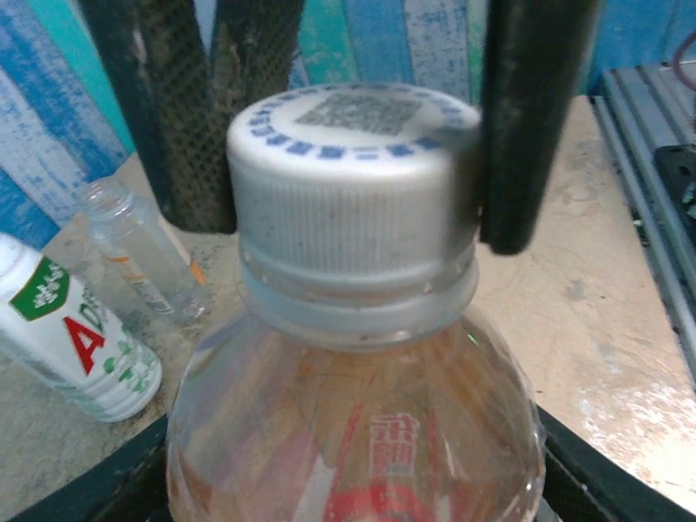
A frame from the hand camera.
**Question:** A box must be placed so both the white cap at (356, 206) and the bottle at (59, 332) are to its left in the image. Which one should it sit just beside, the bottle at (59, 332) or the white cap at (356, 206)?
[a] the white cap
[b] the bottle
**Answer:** a

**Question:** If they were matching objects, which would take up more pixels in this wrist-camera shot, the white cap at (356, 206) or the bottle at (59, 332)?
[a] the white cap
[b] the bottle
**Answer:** a

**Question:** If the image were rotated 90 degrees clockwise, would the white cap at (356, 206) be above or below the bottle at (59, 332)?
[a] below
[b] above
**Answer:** a

